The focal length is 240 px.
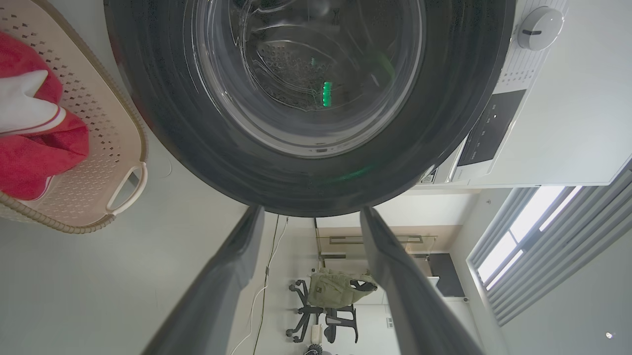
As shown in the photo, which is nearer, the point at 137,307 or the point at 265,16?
the point at 265,16

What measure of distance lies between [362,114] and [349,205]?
15.9cm

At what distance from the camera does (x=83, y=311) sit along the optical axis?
1.355ft

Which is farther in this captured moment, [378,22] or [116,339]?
[116,339]

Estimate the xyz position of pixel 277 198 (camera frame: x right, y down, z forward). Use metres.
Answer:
(-0.057, 0.037, 0.375)

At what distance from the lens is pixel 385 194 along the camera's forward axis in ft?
1.18

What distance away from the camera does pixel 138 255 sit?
0.55 m

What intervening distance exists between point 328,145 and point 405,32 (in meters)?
0.20

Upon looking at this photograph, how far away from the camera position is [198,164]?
36.2cm

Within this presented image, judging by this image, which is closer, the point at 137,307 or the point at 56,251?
the point at 56,251

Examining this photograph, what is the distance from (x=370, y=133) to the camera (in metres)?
0.40

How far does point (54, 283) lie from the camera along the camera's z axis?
0.37 m

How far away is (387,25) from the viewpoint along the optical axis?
0.34 m

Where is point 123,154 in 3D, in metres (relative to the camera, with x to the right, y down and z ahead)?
(-0.336, -0.038, 0.419)

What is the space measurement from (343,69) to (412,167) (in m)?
0.19

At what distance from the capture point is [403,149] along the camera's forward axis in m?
0.36

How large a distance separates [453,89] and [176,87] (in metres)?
0.38
